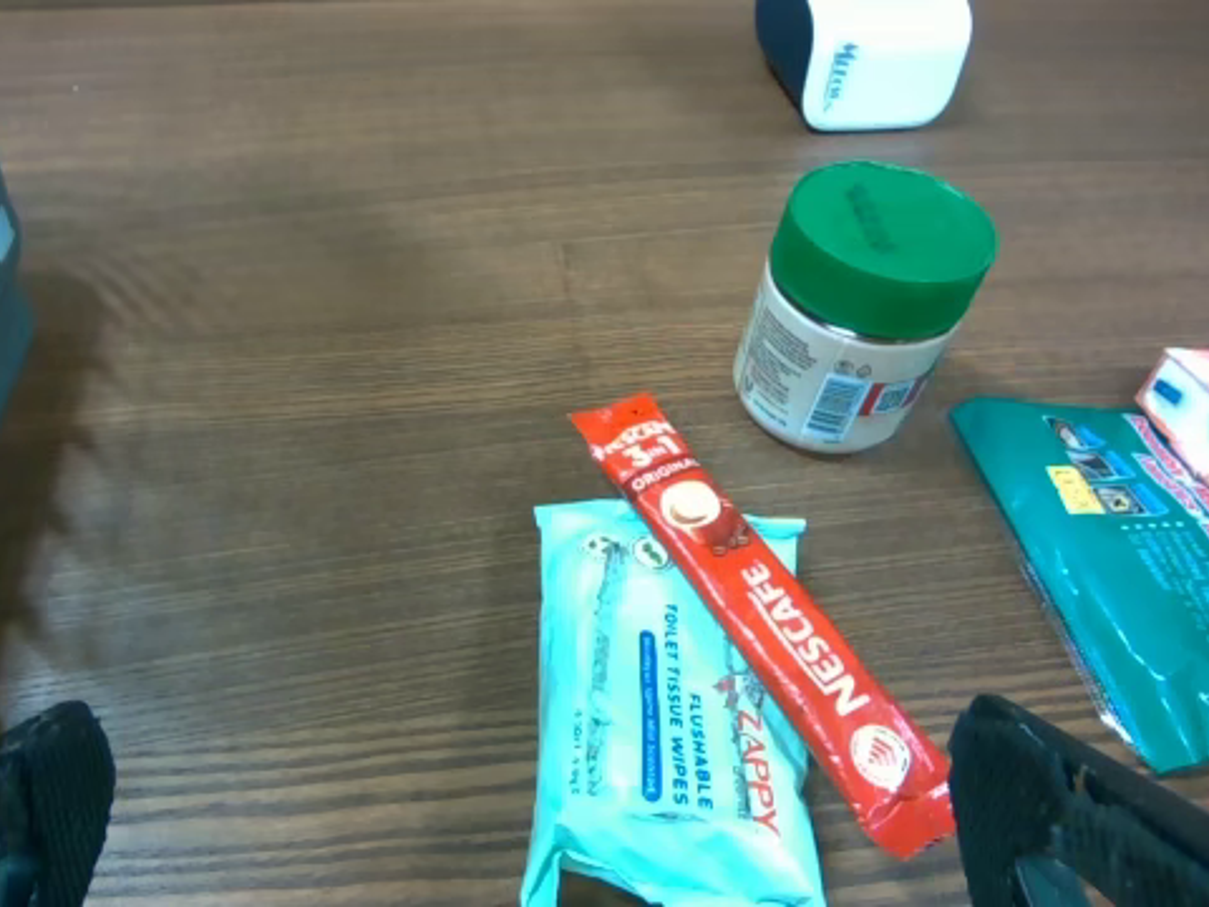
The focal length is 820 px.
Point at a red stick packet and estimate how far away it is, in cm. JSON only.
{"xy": [880, 759], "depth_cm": 19.9}
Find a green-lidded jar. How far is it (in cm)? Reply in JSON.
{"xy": [880, 255], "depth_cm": 24.7}
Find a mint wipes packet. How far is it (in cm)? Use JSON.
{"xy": [1195, 621], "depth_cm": 24.6}
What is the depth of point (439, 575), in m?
0.267
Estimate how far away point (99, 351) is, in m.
0.326
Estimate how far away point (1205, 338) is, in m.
0.355
